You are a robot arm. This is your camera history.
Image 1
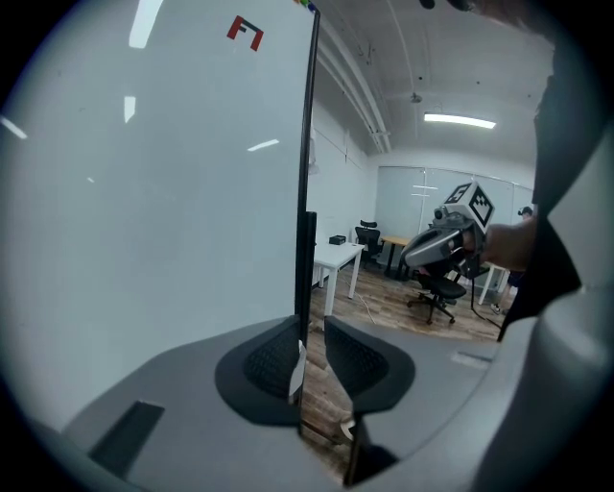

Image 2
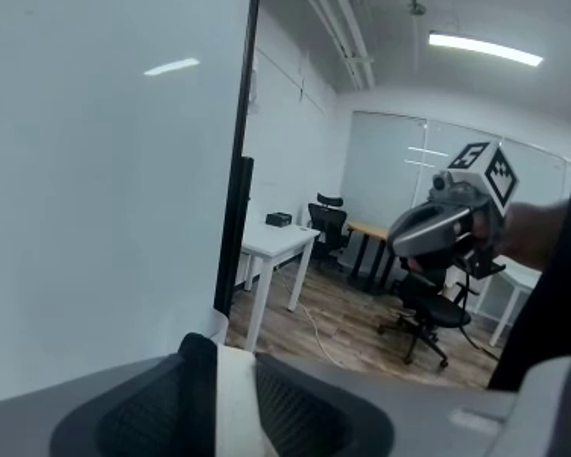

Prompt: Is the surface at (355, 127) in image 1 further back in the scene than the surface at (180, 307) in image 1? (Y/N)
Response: Y

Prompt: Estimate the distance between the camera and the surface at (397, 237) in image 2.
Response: ~281 mm

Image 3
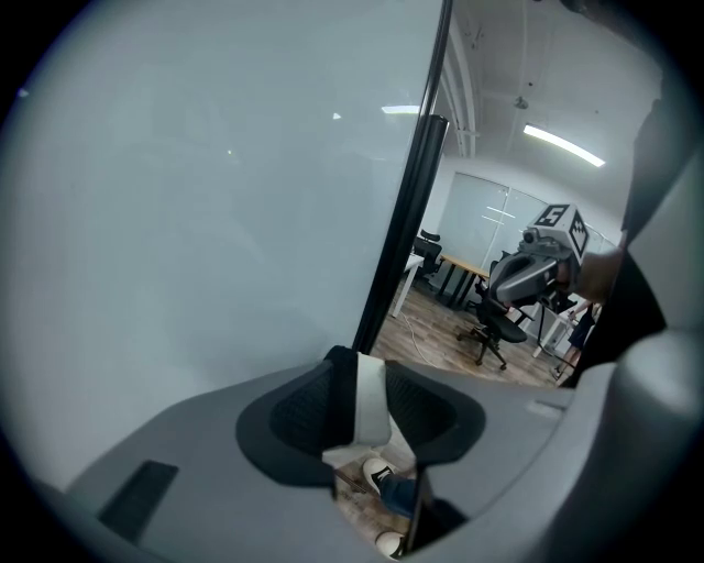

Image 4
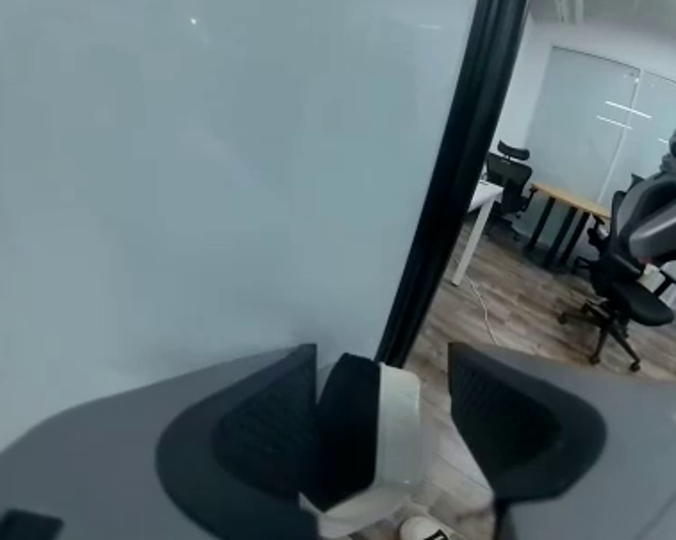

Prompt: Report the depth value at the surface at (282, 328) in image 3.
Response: ~78 mm

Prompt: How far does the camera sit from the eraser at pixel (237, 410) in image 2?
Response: ~84 mm

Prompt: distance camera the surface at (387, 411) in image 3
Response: ~90 mm

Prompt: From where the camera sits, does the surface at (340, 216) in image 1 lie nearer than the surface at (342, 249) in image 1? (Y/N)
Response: N

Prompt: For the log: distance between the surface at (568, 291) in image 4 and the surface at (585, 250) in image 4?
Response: ~903 mm

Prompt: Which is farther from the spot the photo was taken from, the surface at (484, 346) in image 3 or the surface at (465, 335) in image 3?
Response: the surface at (465, 335) in image 3

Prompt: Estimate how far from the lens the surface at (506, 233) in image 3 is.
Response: ~2399 mm

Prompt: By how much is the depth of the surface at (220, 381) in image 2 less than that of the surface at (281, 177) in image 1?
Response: 99 mm

